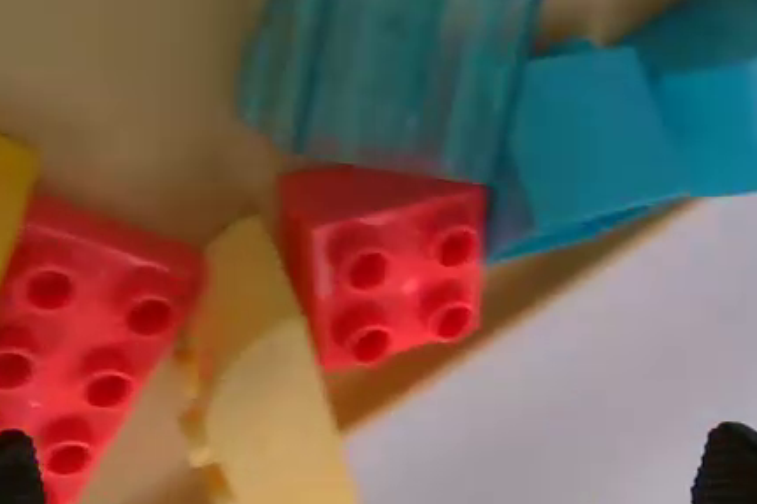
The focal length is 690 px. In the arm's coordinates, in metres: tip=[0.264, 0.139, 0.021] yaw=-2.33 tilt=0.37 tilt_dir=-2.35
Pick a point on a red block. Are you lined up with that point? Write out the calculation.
Red block: pixel (389, 266)
Going straight down, the gripper lands at: (324, 375)
Offset right in the image ≈ 0.015 m
Offset up in the image ≈ 0.013 m
Image right, in the arm's axes = (cos(yaw), sin(yaw)) = (cos(-2.33), sin(-2.33)) = (-0.688, -0.725)
Image up, in the arm's axes = (-sin(yaw), cos(yaw)) = (0.725, -0.688)
Move = offset right × image right + offset up × image up = 0.015 × (-0.688, -0.725) + 0.013 × (0.725, -0.688) = (-0.001, -0.020) m
Goal = tip + move = (0.264, 0.139) + (-0.001, -0.020) = (0.263, 0.119) m
Length of the move = √((-0.001)² + (-0.020)²) = 0.02002 m
Lined up (within 0.02 m)? 0.02002 ≥ 0.02, so no
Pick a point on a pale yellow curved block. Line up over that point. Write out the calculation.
Pale yellow curved block: pixel (274, 422)
Going straight down, the gripper lands at: (324, 375)
Offset right in the image ≈ -0.009 m
Offset up in the image ≈ -0.008 m
Image right, in the arm's axes = (cos(yaw), sin(yaw)) = (cos(-2.33), sin(-2.33)) = (-0.688, -0.725)
Image up, in the arm's axes = (-sin(yaw), cos(yaw)) = (0.725, -0.688)
Move = offset right × image right + offset up × image up = -0.009 × (-0.688, -0.725) + (-0.008) × (0.725, -0.688) = (0.000, 0.012) m
Goal = tip + move = (0.264, 0.139) + (0.000, 0.012) = (0.264, 0.151) m
Length of the move = √(0.000² + 0.012²) = 0.012 m
Lined up before moving (within 0.02 m)? 0.012 < 0.02, so yes
